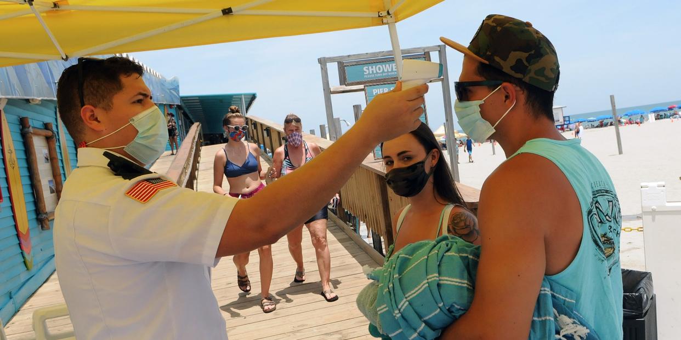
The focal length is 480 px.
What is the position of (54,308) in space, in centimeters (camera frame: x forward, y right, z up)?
(278, -165, -80)

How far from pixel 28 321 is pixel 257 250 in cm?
275

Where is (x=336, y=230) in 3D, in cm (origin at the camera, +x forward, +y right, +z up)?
(758, -6, -94)

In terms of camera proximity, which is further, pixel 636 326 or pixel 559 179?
pixel 636 326

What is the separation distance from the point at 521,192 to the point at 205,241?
745mm

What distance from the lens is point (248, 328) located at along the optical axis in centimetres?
456

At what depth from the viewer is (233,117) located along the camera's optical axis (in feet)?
19.1

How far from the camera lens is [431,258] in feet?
4.21

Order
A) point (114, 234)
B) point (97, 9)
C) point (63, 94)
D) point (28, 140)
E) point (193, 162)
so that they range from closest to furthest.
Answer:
point (114, 234) → point (63, 94) → point (97, 9) → point (28, 140) → point (193, 162)

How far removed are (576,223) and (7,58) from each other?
11.9 ft

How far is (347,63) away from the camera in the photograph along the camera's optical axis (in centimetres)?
731

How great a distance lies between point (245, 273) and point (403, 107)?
4.69 m

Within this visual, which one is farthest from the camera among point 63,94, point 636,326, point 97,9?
point 97,9

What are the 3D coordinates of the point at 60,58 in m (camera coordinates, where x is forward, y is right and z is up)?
(3.36, -1.95, 0.78)

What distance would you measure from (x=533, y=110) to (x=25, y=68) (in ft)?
23.8

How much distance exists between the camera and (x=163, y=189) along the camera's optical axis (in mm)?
1127

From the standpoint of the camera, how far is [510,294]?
1151 mm

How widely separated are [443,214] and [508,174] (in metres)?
1.00

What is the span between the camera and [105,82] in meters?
1.41

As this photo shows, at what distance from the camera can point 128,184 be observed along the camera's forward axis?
1.17m

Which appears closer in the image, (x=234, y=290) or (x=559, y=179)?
(x=559, y=179)

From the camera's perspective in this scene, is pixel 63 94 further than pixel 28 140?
No

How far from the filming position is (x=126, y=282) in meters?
1.22
